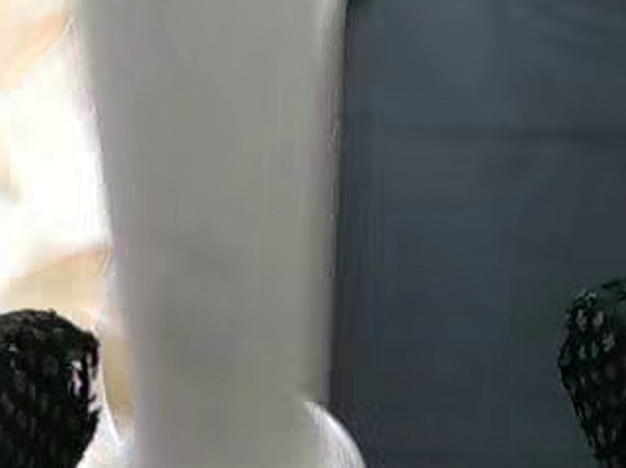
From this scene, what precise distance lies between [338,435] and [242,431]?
0.037 m

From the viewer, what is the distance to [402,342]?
0.772ft

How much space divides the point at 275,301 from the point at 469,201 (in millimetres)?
195

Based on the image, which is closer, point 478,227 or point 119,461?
point 119,461

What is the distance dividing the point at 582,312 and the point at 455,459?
0.112 metres

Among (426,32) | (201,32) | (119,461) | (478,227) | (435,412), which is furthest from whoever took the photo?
(426,32)

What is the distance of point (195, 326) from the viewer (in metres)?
0.123

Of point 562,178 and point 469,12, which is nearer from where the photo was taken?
point 562,178

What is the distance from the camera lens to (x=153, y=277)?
0.120m

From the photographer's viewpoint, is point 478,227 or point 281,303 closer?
point 281,303

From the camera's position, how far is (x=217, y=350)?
0.126 metres

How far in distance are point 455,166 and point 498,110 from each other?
0.064 m

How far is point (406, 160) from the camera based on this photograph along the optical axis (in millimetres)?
335

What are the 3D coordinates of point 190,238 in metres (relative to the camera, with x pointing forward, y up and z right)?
(0.116, -0.001, -0.018)

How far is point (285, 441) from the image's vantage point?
0.145 metres

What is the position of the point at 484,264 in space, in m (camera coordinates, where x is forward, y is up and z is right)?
(0.274, -0.011, 0.058)

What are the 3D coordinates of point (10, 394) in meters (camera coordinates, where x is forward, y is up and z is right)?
(0.077, -0.016, -0.031)

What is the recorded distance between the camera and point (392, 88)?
39.9 cm

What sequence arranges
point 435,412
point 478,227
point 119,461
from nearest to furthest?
point 119,461 → point 435,412 → point 478,227

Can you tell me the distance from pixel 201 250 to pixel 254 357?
0.078 feet

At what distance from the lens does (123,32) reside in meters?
0.102

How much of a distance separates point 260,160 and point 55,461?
50 mm

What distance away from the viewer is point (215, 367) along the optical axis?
0.421 ft
